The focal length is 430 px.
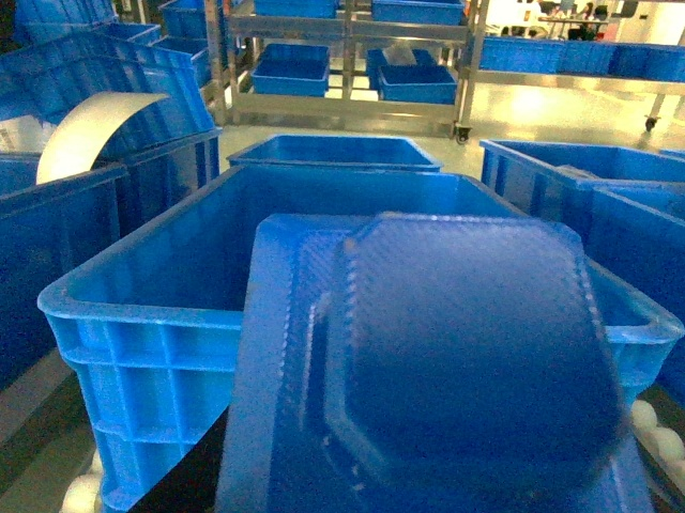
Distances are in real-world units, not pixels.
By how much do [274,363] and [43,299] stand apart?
17.9 cm

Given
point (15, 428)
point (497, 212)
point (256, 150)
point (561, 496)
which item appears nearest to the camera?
point (561, 496)

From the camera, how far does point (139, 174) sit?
614 millimetres

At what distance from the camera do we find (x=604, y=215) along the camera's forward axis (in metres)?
0.530

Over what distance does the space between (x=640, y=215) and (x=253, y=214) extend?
470mm

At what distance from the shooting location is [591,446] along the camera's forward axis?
0.198 feet

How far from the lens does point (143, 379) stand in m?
0.213

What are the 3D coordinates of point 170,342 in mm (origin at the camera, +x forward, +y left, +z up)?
(198, 84, -35)

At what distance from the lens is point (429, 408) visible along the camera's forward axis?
61 millimetres

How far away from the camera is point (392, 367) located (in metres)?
0.063

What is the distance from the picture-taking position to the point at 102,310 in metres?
0.195

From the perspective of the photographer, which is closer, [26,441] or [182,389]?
[182,389]

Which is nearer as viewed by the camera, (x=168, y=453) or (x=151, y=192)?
(x=168, y=453)

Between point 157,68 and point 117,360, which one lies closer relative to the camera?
point 117,360

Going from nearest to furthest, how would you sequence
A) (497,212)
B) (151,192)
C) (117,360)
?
1. (117,360)
2. (497,212)
3. (151,192)

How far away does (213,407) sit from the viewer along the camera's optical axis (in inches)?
8.77

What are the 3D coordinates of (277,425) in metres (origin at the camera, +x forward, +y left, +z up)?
(0.070, 0.012, -0.026)

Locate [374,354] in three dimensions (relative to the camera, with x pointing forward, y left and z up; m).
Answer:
(0.064, -0.003, -0.013)

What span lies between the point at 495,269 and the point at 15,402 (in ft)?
1.352

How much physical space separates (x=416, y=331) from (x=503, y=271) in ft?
0.062

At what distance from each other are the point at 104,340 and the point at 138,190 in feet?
1.542

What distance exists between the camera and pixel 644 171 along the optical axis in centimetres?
92.4

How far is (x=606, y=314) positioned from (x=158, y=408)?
0.264 metres
